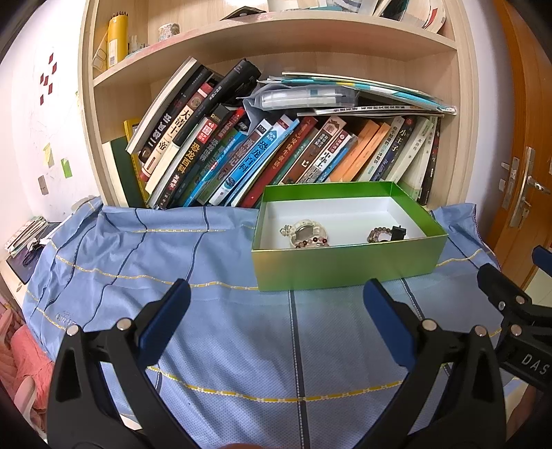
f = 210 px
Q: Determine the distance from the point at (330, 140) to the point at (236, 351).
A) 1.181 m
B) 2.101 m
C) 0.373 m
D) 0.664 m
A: C
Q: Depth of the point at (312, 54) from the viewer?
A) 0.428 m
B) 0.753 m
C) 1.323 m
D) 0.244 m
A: A
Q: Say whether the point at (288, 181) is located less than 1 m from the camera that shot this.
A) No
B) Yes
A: B
